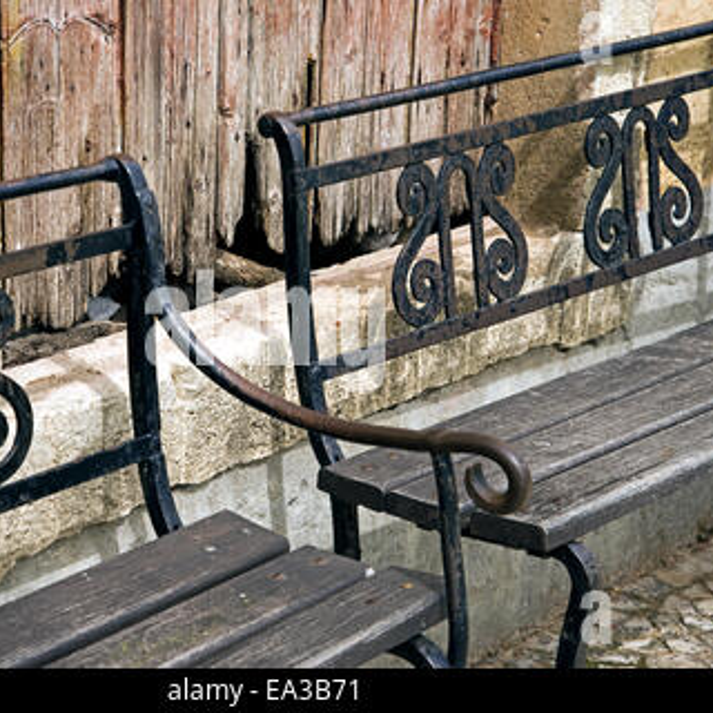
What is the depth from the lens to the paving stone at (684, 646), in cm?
387.5
